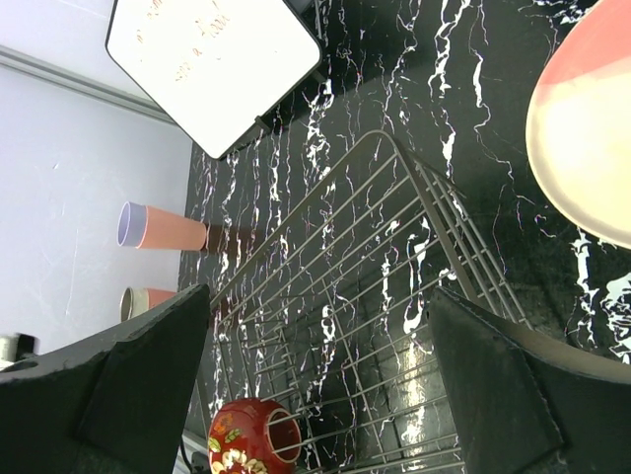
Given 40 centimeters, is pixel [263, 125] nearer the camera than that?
no
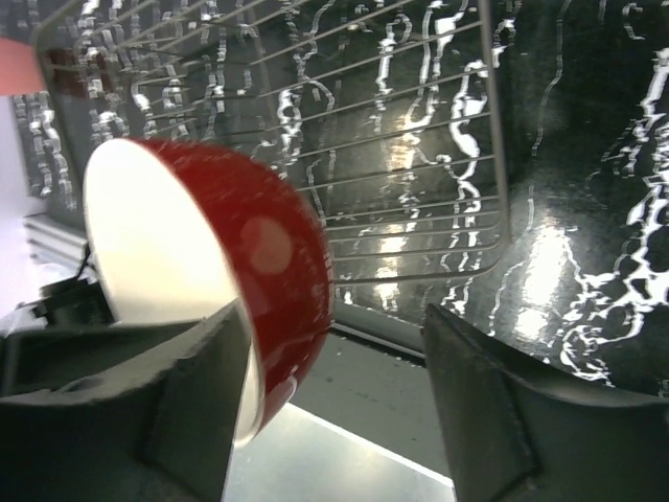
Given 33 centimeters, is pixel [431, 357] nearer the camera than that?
yes
